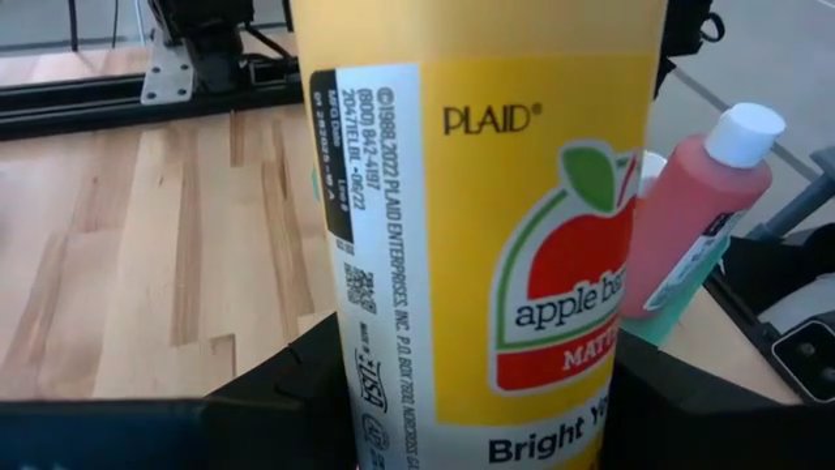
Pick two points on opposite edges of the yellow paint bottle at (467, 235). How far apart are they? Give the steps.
Actual size ≈ 4.1 cm
Edges: (330, 235), (629, 235)
Size in pixels = 629 − 330 = 299 px
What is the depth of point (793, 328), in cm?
28.1
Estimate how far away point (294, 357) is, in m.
0.071
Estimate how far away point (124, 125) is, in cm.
44.1
